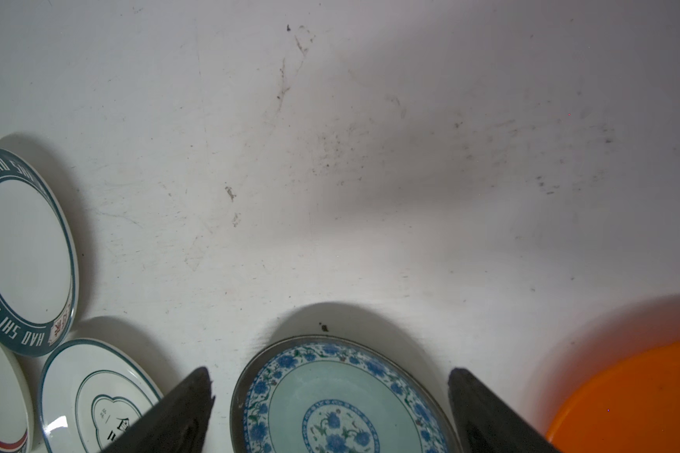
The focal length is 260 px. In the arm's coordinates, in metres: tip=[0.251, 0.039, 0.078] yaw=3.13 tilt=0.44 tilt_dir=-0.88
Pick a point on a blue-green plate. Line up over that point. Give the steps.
Blue-green plate: pixel (347, 413)
Where the gripper would land: (360, 303)
Gap right in the image ≈ -0.006 m
Gap up in the image ≈ -0.071 m
Image right, in the arm's axes = (cos(yaw), sin(yaw)) = (cos(3.13), sin(3.13)) = (-1.000, 0.012)
Image up, in the arm's axes = (-sin(yaw), cos(yaw)) = (-0.012, -1.000)
Move = gap right · image right + gap up · image up = -0.006 · (-1.000, 0.012) + (-0.071) · (-0.012, -1.000) = (0.007, 0.071) m
Goal = tip + move = (0.251, 0.039) + (0.007, 0.071) = (0.258, 0.110) m
Length of the move = √(0.007² + 0.071²) = 0.071 m
Already lined up (within 0.02 m)? 0.071 ≥ 0.02, so no
